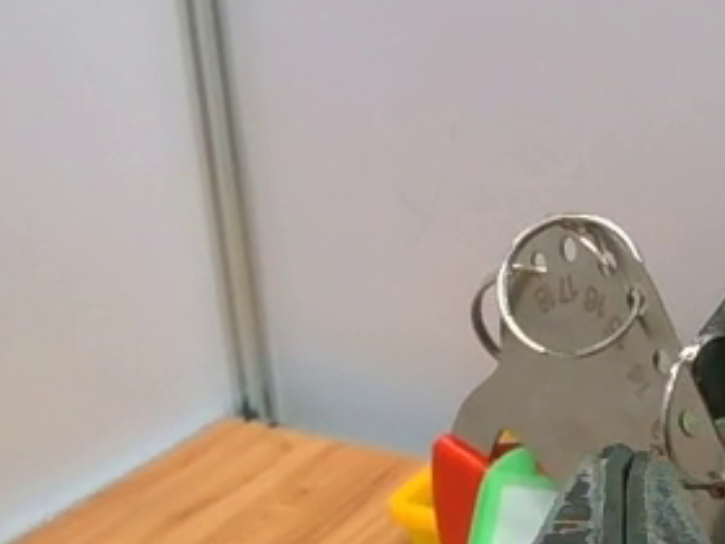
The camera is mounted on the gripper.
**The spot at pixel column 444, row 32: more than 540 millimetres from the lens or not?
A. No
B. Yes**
B

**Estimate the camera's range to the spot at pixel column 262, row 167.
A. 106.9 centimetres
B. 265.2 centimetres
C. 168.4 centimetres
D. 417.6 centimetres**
A

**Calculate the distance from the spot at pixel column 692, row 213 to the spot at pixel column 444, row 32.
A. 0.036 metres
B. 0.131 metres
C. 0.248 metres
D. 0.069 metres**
C

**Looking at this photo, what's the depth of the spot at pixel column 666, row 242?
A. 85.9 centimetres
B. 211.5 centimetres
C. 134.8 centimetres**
A

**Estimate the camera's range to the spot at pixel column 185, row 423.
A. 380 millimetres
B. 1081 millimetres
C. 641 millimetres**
B

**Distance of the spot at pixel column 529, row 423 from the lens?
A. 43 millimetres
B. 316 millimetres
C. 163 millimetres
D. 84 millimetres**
C

